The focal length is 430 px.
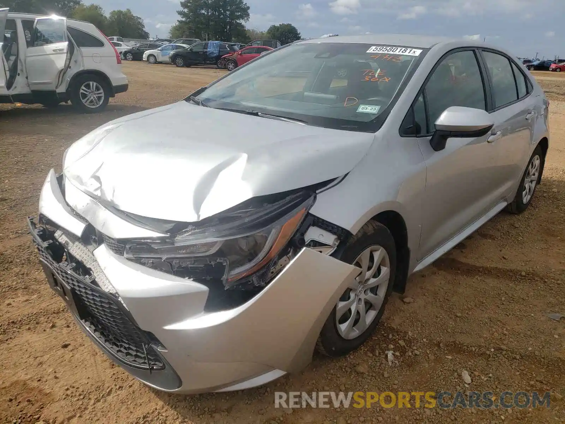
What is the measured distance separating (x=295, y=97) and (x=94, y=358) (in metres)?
2.01

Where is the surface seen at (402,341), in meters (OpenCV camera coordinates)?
(0.70, 0.76, 2.49)

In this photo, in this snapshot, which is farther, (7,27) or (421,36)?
(7,27)

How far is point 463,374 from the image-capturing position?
2262 mm

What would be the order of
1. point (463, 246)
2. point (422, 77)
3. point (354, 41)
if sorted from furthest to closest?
point (463, 246), point (354, 41), point (422, 77)

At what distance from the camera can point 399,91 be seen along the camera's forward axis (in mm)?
2480

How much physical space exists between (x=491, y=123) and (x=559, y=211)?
2811 mm

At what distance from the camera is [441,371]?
7.47 ft

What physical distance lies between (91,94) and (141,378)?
802 centimetres

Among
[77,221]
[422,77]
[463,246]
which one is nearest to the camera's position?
[77,221]

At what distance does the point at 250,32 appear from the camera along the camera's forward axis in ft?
244

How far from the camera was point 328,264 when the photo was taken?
182 centimetres

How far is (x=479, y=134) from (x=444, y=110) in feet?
0.80

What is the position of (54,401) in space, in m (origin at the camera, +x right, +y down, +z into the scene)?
(-1.09, 0.91, 2.05)

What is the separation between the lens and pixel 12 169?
5.18 metres

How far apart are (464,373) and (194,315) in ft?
4.99

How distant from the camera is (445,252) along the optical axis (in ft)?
9.71

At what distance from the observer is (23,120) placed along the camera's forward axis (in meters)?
8.05

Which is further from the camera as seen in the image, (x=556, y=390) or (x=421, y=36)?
(x=421, y=36)

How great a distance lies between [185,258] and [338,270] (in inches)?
25.6

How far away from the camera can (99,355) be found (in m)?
2.33

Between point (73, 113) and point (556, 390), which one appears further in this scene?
point (73, 113)

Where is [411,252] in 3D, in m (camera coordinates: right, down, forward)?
(0.76, 0.24, 2.52)
